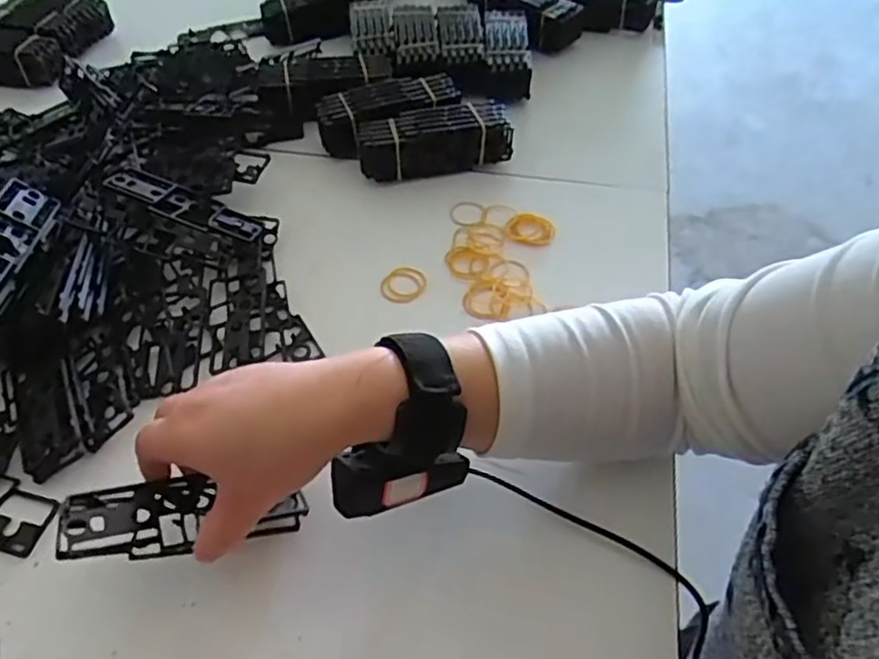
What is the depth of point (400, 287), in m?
0.50
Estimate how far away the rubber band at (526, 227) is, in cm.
53.2
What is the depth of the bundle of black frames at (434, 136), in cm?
58.7
